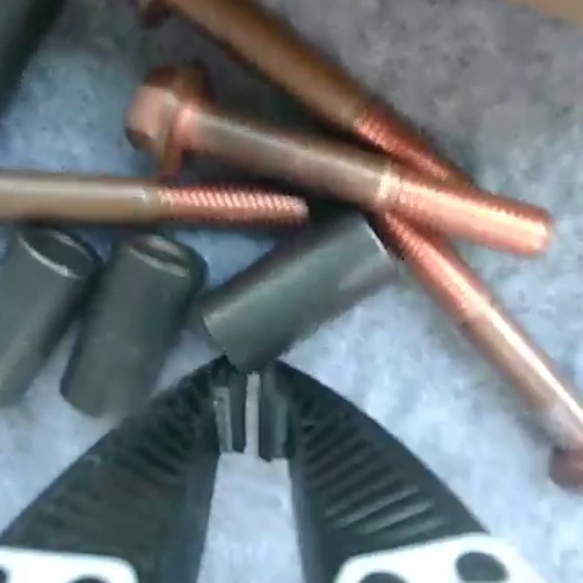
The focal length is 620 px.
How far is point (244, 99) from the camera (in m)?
0.119
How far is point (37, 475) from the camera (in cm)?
13.6
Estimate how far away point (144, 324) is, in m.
0.117
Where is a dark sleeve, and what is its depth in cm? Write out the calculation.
Pixel: (290, 292)
Edge pixels: (213, 343), (375, 234)
Size in pixels = √((375 − 213)² + (343 − 234)²) = 195 px
Actual size ≈ 3.6 cm
Distance = focal length × actual size ÷ size in pixels = 620 × 3.6 ÷ 195 = 11.4 cm
